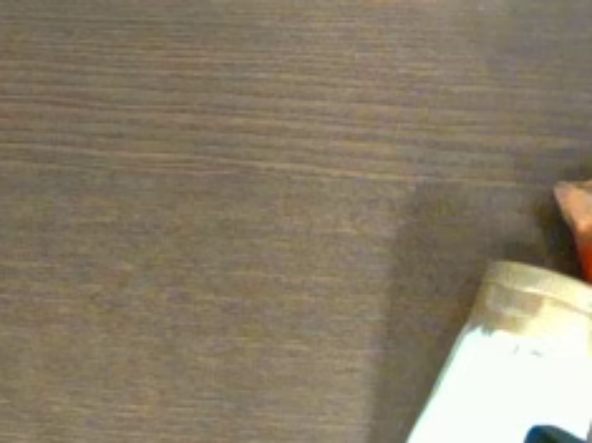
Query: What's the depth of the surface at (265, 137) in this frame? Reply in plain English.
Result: In this image, the depth of the surface at (265, 137) is roughly 14.9 in.
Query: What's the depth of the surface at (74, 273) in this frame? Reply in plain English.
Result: In this image, the depth of the surface at (74, 273) is roughly 14.1 in.
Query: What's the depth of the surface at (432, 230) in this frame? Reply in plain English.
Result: In this image, the depth of the surface at (432, 230) is roughly 14.8 in.
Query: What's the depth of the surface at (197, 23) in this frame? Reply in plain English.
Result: In this image, the depth of the surface at (197, 23) is roughly 15.2 in.
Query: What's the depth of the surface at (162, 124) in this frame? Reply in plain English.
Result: In this image, the depth of the surface at (162, 124) is roughly 14.8 in.
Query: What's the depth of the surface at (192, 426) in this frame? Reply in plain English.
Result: In this image, the depth of the surface at (192, 426) is roughly 13.7 in.
